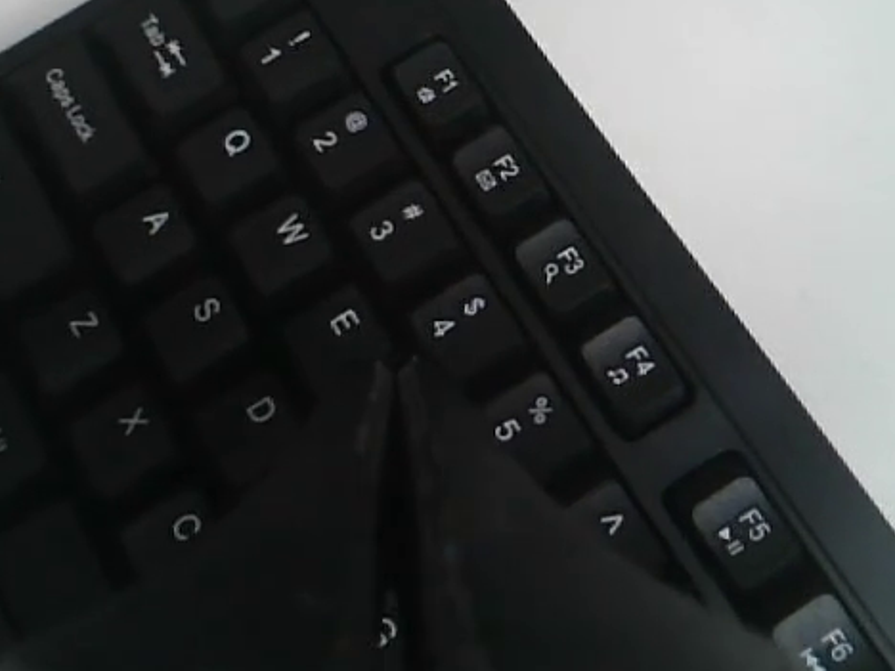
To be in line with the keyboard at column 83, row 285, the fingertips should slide 5.1 cm to the left.
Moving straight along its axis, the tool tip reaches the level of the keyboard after 4.5 cm.
